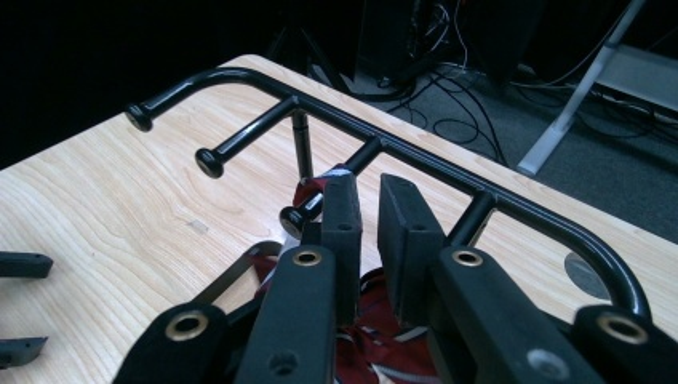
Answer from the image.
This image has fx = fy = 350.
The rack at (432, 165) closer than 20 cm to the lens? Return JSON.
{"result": true}
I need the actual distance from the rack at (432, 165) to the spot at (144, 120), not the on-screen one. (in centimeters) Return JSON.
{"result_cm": 11.9}
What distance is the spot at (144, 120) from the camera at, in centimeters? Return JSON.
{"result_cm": 14.6}
